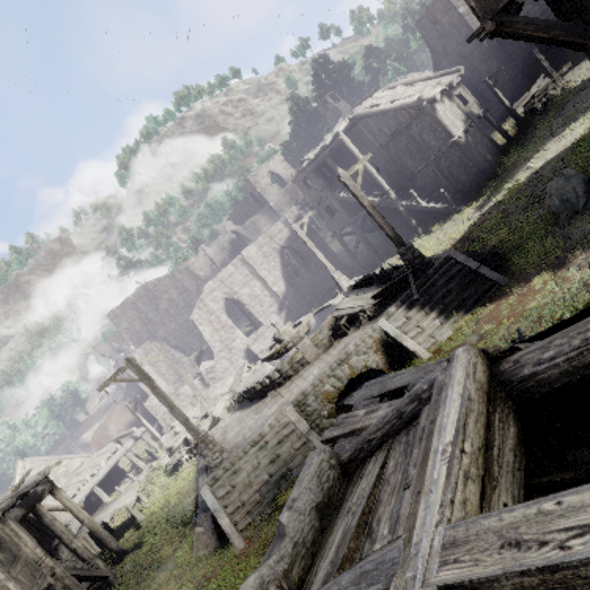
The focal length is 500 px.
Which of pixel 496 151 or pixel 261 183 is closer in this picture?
pixel 496 151

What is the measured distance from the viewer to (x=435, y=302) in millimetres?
17261

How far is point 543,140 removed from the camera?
94.9 ft

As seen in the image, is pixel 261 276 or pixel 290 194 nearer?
pixel 261 276

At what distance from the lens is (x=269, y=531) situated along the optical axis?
14.2 m

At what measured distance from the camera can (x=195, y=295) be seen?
203ft

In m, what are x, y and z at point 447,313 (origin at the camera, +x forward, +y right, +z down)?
(16.84, 5.07, 0.62)

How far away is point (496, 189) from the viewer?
2909 cm

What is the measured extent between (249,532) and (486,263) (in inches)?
479

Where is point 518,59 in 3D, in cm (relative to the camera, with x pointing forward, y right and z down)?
(4042, 1783, -1889)

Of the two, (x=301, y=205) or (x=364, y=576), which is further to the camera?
(x=301, y=205)

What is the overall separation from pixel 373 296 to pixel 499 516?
16.2 metres

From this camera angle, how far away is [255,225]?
69046 millimetres

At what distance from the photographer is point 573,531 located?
241 cm

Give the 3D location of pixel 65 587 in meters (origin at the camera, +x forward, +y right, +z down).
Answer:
(17.05, -7.83, 9.95)

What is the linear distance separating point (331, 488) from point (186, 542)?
43.2 ft

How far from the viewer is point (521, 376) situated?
185 inches

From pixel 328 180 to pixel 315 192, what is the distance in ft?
9.83

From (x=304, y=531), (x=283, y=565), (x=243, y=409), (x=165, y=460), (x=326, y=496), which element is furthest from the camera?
(x=165, y=460)

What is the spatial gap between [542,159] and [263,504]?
73.2ft

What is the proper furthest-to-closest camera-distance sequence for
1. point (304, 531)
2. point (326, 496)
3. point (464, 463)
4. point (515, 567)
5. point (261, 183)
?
point (261, 183) → point (326, 496) → point (304, 531) → point (464, 463) → point (515, 567)

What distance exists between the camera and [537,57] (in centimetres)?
3922

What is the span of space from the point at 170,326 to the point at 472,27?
4398cm
